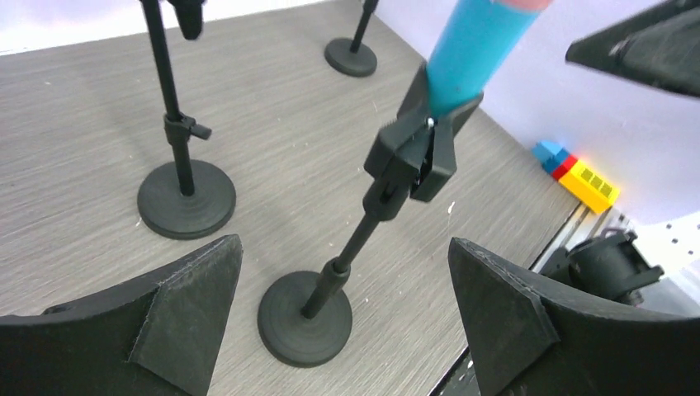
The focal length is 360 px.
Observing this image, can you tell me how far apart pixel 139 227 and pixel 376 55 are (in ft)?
1.802

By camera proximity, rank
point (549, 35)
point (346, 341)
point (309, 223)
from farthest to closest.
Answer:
1. point (549, 35)
2. point (309, 223)
3. point (346, 341)

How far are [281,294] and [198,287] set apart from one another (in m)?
0.313

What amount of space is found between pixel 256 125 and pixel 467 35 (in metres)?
0.443

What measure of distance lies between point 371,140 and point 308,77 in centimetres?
17.1

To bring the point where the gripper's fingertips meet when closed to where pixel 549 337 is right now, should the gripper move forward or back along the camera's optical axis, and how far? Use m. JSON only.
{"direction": "back", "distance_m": 0.075}

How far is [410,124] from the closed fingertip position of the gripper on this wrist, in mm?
65

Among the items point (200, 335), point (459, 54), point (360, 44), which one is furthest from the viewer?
point (360, 44)

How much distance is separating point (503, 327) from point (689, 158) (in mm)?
732

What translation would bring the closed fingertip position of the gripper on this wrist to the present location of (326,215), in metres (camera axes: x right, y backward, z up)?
(-0.030, -0.354, -0.005)

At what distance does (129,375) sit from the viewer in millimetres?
74

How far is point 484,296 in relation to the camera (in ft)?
0.362

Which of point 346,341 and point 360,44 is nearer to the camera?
point 346,341

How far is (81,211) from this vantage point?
406mm

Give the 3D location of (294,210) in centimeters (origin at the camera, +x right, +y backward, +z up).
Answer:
(-7.7, -49.2, -1.6)

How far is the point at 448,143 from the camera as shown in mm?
168

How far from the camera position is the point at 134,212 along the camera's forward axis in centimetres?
42.4

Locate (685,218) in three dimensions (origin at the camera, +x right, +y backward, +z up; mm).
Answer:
(393, -414, -23)

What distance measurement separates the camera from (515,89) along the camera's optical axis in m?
0.725

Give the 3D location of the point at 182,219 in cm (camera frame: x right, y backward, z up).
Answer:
(-19.8, -42.0, -2.5)

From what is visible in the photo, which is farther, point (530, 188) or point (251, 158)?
point (530, 188)

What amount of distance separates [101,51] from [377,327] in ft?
1.899

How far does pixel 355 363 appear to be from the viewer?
0.405 metres

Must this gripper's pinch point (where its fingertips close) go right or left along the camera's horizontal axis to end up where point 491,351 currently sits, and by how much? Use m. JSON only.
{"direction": "right", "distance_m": 0.045}

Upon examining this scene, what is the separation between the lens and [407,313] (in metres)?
0.458

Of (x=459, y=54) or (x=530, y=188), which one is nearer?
(x=459, y=54)

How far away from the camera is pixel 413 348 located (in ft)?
1.426
